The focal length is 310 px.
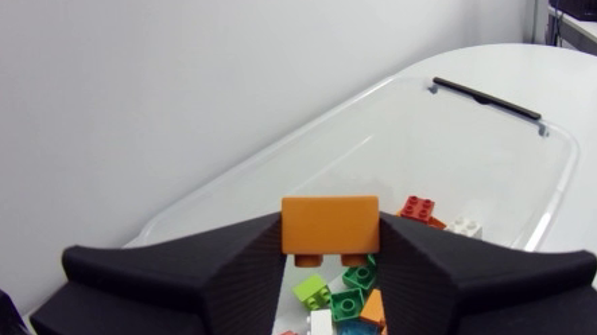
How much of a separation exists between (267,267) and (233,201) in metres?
0.149

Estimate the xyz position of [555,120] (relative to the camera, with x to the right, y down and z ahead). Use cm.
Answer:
(45.8, -7.3, 39.9)

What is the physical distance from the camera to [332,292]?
1.006ft

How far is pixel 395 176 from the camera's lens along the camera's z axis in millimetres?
316

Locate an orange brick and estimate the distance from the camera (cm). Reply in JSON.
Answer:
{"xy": [330, 225], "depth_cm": 9.5}

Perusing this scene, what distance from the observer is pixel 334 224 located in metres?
0.095

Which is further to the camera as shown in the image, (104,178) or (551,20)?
(551,20)

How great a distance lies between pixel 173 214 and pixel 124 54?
0.267 m

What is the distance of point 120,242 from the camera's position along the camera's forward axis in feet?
1.469

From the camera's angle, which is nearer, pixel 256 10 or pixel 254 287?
pixel 254 287

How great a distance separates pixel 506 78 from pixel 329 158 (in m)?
0.540

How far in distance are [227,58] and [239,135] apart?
0.432ft

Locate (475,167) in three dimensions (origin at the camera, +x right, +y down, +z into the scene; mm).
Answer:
(163, 3, 250)

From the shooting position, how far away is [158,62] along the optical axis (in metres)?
0.372

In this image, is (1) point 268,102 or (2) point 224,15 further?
(1) point 268,102

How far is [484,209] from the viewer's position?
10.15 inches

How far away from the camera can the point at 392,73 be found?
0.670 m

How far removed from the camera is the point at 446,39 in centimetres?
74.2
